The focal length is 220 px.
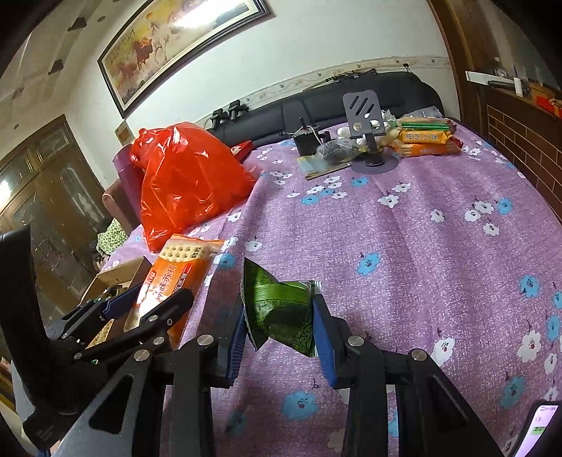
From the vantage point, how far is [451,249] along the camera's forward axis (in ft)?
0.47

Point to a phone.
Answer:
[537,429]

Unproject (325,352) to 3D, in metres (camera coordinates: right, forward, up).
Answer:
(0.019, 0.076, -0.043)

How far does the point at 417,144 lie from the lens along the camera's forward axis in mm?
267

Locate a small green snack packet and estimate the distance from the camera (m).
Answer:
(281, 309), 0.103 m

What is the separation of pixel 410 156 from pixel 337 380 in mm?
351

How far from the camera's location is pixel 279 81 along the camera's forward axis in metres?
1.29

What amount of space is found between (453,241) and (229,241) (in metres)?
0.28

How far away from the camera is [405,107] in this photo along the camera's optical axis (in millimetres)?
953

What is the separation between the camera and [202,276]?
7.28 inches

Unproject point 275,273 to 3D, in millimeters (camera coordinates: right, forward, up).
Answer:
(-2, 224, -32)

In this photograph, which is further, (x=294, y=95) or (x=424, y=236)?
(x=294, y=95)

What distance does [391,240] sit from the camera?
18.7 centimetres

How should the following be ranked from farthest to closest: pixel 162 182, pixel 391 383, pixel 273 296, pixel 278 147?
pixel 278 147, pixel 162 182, pixel 273 296, pixel 391 383

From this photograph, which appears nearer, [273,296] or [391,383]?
[391,383]

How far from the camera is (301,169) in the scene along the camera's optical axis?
1.328 ft

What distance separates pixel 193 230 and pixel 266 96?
1.50 m

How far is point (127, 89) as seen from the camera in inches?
56.18

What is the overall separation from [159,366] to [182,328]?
0.302 feet
